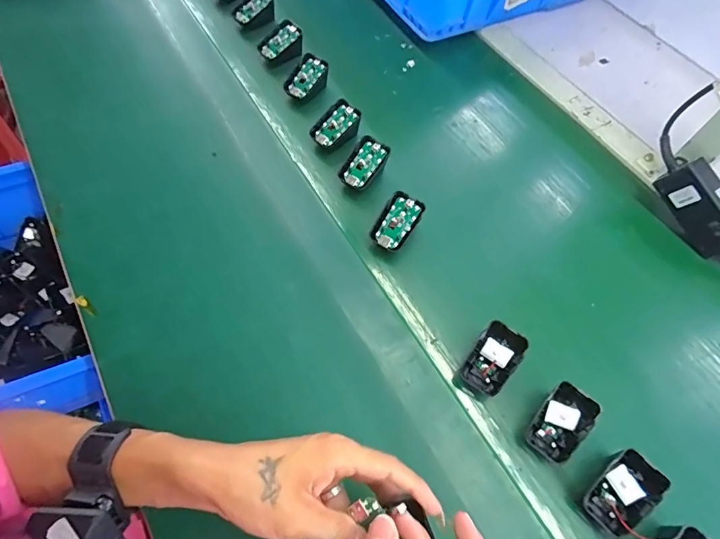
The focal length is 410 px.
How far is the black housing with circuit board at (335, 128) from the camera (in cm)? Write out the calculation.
Edges: (355, 107), (319, 146)
Actual size ≈ 7.3 cm
Apparent size = √((355 − 319)² + (146 − 107)²) = 53 px
Depth = focal length × actual size / apparent size = 410 × 7.3 / 53 = 56.5 cm
